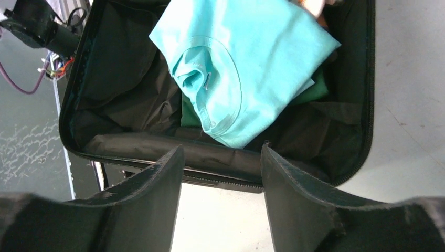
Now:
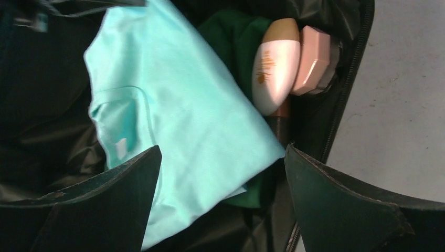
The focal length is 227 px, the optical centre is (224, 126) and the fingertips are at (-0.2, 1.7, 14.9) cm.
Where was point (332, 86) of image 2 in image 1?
out of view
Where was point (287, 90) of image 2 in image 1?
[325, 1]
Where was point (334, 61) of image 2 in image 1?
out of view
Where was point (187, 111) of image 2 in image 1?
[258, 33]
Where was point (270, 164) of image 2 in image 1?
[331, 51]
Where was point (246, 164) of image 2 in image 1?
[314, 54]
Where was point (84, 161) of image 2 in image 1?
[161, 115]
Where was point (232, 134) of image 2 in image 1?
[296, 38]
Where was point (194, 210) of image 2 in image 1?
[277, 103]
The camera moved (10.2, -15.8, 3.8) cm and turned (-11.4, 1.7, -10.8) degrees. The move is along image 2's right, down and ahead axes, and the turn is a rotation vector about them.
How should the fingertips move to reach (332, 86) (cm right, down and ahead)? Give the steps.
Match in image 1: out of view, so can't triangulate
Depth: about 20.6 cm
Right of the camera = (x - centre x) * depth / focal length = (332 - 224) * 20.6 / 227 = 9.8 cm
Down from the camera = (y - centre y) * depth / focal length = (86 - 126) * 20.6 / 227 = -3.6 cm
From the fingertips = (right, down, depth) - fingertips = (9.8, -3.6, 20.6) - (-0.2, 1.7, 14.9) = (10.0, -5.3, 5.7) cm
Is that point where the fingertips would close? no
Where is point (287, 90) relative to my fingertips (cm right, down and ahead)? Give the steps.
Match in image 1: (325, 1)
Lens distortion: small
With the camera's turn undone = (325, 1) rotated by (11.4, -1.7, 10.8) degrees = (359, -38)
Disparity in y = -38 - 90 = -128 px
Pixels from centre = -38 - 126 = -164 px
Depth = (focal length * move down - pixels from centre * move ahead) / disparity = (227 * (-15.8) - (-164) * 3.8) / (-128) = (-3586.6 - (-623.2)) / (-128) = -2963.4 / (-128) = 23.2 cm
Right of the camera = (x - centre x) * depth / focal length = (287 - 224) * 23.2 / 227 = 6.4 cm
Down from the camera = (y - centre y) * depth / focal length = (90 - 126) * 23.2 / 227 = -3.7 cm
From the fingertips = (right, down, depth) - fingertips = (6.4, -3.7, 23.2) - (-0.2, 1.7, 14.9) = (6.6, -5.4, 8.3) cm
Is that point where the fingertips would close? no
